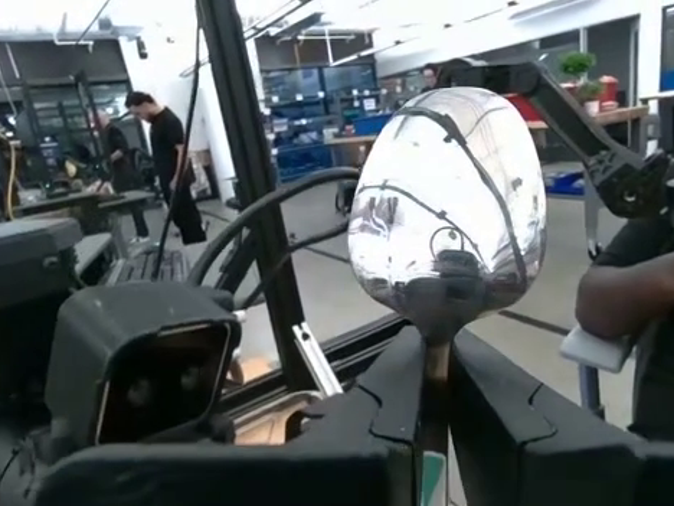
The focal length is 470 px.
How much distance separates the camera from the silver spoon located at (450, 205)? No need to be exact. Somewhere near 9 cm.
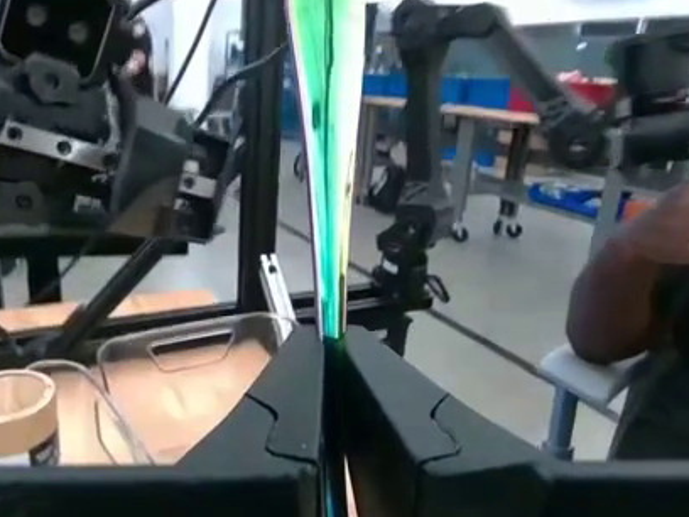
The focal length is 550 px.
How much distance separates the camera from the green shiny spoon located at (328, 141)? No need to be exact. Somewhere near 10 cm.
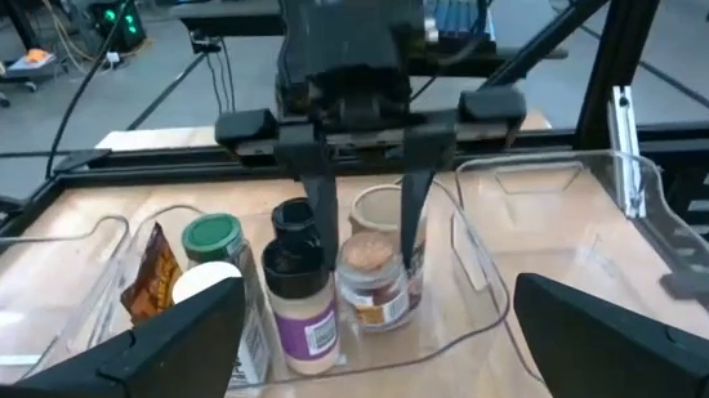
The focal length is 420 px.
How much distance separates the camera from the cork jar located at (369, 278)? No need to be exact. Somewhere near 23 cm.
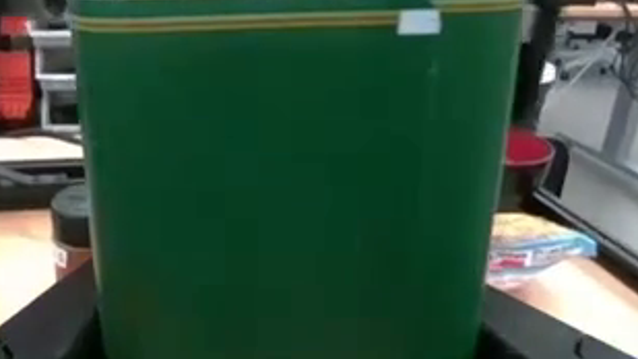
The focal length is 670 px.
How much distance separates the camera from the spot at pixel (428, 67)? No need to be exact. Somewhere near 7 cm.
